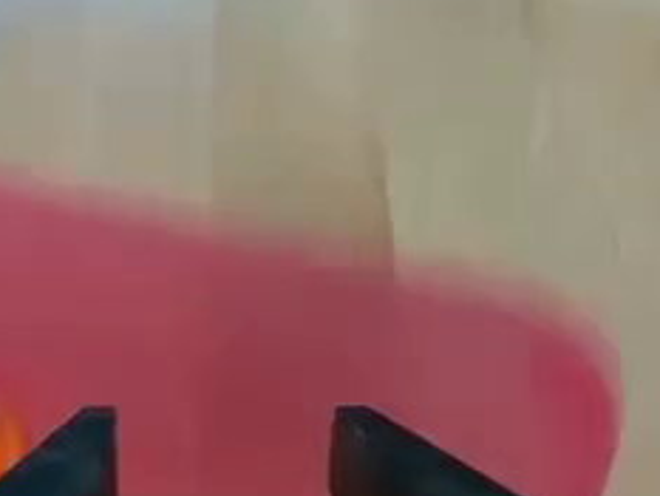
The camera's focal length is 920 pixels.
Report the depth value at the surface at (185, 248). No need to be exact.
Answer: 245 millimetres.
Which is nearer to us in this shot, the surface at (304, 160) or the surface at (482, 372)?
Answer: The surface at (482, 372).
What's the distance to the surface at (250, 242) from the camera position? No need to be exact.
Answer: 244 millimetres.
What's the straight distance from the surface at (185, 248) over to the surface at (310, 245)? No need to be exact.
Answer: 33 millimetres.
